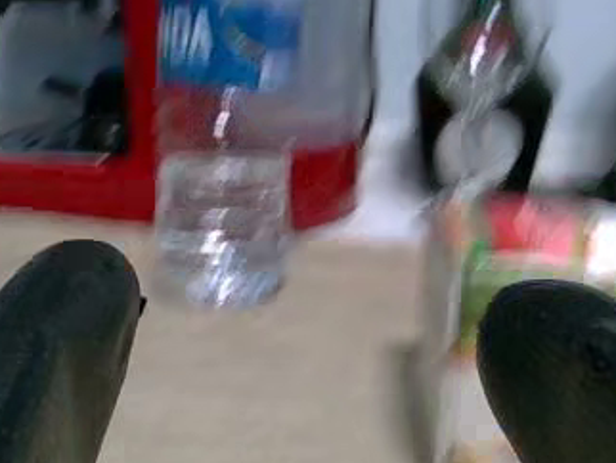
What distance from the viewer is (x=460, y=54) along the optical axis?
505mm

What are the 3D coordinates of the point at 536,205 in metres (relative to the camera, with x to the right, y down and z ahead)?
(0.068, -0.008, 0.236)

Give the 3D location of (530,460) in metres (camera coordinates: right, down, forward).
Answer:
(0.026, 0.027, 0.094)

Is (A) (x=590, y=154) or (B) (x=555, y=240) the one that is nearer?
(B) (x=555, y=240)

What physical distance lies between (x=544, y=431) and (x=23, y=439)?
0.06 metres

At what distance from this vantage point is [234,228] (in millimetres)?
338

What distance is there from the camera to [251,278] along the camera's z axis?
0.34 m

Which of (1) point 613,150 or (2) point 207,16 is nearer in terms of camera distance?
(2) point 207,16

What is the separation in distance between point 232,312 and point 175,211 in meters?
0.05

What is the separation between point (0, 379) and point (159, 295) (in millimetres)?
289

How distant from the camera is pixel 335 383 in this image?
274mm

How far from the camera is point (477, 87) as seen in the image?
0.49 meters

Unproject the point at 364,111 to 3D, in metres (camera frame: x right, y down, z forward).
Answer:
(0.041, -0.089, 0.582)

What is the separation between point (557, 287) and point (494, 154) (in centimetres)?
44.1

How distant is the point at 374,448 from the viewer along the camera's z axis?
232 mm

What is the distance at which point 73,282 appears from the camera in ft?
0.29

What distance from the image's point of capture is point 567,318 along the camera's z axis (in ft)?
0.28

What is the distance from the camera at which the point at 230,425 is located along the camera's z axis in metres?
0.24

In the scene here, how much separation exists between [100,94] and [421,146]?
0.26 m

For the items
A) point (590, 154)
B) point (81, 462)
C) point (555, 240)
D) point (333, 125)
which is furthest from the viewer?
point (590, 154)

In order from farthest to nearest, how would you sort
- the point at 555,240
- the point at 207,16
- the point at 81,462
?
the point at 207,16 → the point at 555,240 → the point at 81,462

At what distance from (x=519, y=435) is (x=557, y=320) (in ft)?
0.06

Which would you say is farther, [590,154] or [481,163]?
[590,154]
